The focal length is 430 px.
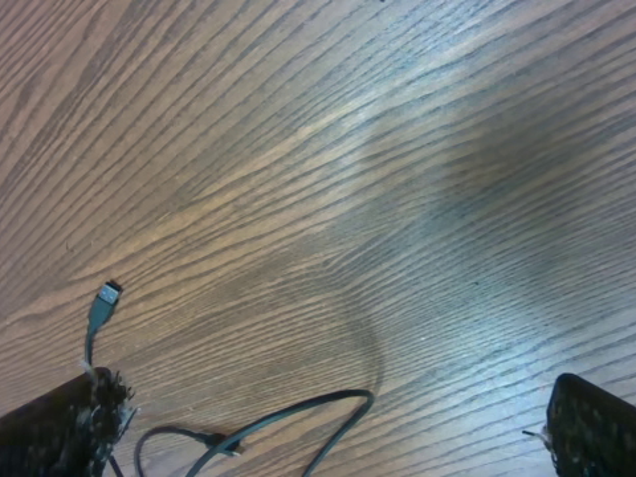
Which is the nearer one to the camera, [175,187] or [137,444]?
[175,187]

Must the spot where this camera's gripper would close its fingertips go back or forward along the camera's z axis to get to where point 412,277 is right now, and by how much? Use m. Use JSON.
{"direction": "forward", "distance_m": 0.151}

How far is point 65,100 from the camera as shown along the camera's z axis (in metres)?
0.28

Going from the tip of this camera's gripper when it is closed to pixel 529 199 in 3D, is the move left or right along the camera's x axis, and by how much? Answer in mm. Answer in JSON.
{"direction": "right", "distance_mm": 102}

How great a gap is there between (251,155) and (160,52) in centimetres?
7.8

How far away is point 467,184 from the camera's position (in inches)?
8.61

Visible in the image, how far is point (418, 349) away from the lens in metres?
0.26

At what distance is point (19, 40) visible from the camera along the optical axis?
0.28m

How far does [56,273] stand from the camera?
0.34 m

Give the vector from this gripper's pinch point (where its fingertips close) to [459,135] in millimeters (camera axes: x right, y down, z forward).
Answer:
(66, -86, 117)

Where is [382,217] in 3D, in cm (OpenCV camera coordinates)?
(3.6, -1.2, 24.0)

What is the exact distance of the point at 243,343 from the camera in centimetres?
30.2

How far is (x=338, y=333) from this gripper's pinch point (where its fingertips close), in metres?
0.18

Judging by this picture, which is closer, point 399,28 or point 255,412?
point 399,28

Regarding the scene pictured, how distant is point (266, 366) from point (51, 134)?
21.4 cm

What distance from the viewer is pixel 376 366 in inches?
10.75

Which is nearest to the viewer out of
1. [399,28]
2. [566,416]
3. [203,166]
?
[566,416]

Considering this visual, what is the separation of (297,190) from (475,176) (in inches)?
3.88

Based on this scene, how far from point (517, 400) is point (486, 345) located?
4.1 centimetres

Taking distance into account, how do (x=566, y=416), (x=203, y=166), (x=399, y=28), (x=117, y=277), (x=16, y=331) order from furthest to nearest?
(x=16, y=331), (x=117, y=277), (x=203, y=166), (x=399, y=28), (x=566, y=416)

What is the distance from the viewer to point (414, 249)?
0.24 metres

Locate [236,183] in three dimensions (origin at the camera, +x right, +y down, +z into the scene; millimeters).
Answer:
(-49, -33, 262)

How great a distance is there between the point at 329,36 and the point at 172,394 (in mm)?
282

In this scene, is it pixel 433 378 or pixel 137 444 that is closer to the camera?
pixel 433 378

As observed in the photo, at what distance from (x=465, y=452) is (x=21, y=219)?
14.01 inches

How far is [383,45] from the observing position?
21.0 centimetres

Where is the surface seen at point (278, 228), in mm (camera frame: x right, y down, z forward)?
(-23, -6, 263)
